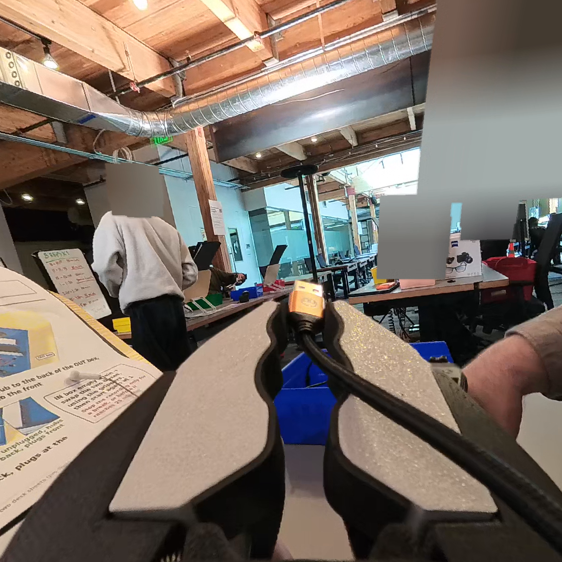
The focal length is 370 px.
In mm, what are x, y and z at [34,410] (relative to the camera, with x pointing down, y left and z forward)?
(102, 185, 278)

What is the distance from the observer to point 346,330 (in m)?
0.107

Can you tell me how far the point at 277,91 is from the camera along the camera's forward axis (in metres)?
4.049

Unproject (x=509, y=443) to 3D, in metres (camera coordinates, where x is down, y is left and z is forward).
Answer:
(0.034, -0.047, 0.067)

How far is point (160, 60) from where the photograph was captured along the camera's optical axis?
4555 mm

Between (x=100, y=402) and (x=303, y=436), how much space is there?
0.347 meters

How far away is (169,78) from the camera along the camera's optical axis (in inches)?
182.91

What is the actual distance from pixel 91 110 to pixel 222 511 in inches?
174.13

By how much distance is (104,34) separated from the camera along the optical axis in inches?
151.98

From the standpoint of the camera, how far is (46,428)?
0.264m

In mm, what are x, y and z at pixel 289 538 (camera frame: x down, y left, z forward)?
(285, -9, 361)

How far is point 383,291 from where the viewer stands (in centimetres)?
191.3

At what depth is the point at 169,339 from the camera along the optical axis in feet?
6.621

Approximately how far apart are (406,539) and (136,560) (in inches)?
1.64

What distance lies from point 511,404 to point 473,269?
73.39 inches

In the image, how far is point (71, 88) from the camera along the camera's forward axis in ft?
12.127
